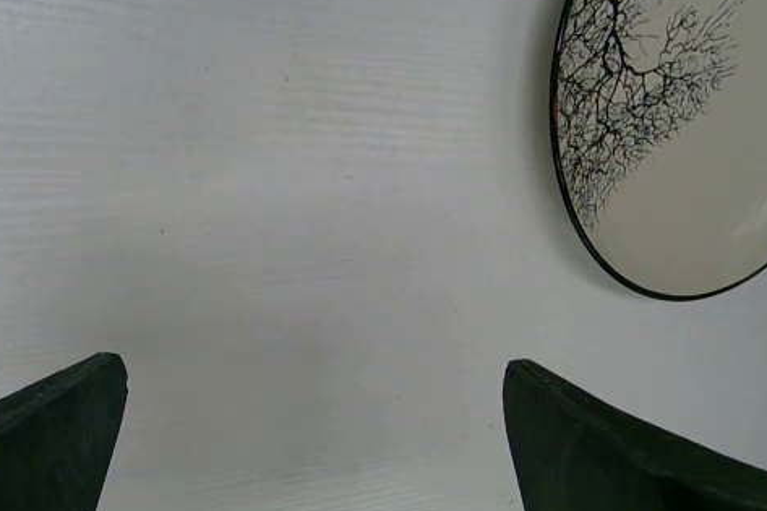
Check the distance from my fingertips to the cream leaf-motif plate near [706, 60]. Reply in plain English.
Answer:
274mm away.
